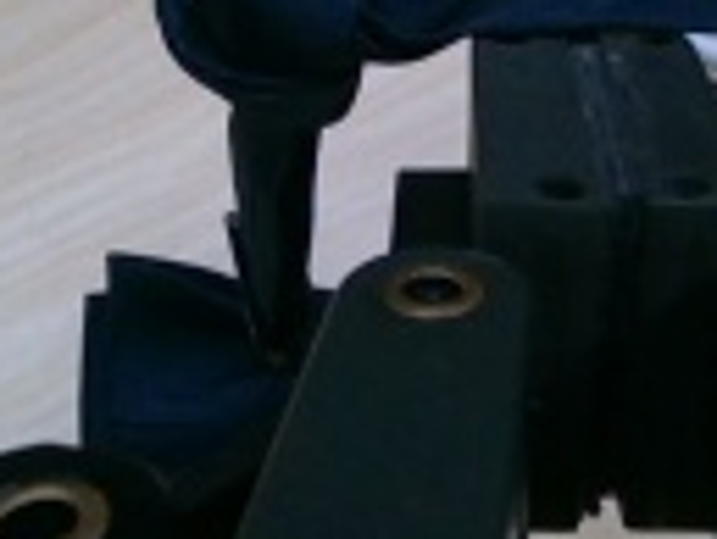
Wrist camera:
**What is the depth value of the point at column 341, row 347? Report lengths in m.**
0.073 m

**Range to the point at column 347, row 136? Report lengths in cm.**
28.0 cm

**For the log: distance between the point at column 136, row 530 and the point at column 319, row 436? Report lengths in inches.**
0.4 in

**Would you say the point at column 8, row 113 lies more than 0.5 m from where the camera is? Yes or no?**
No

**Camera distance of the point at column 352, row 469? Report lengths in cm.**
6.3 cm

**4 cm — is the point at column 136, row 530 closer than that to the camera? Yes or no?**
No

